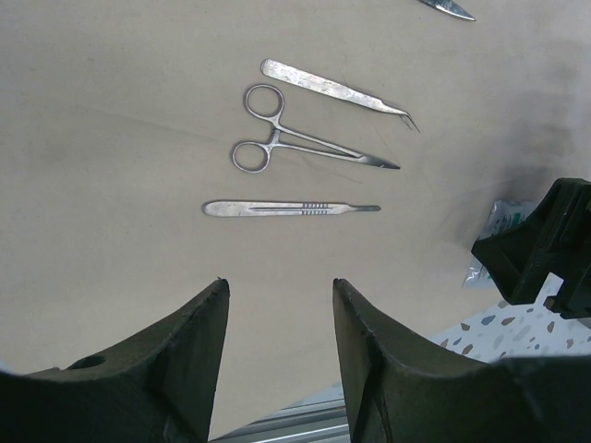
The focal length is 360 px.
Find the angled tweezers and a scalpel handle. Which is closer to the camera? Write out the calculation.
Angled tweezers: pixel (332, 89), depth ≈ 23.7 cm
Scalpel handle: pixel (291, 209), depth ≈ 26.3 cm
Depths: 23.7 < 26.3
Closer to the camera: angled tweezers
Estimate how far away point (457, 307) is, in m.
0.37
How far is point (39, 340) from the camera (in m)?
0.25
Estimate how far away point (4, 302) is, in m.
0.23
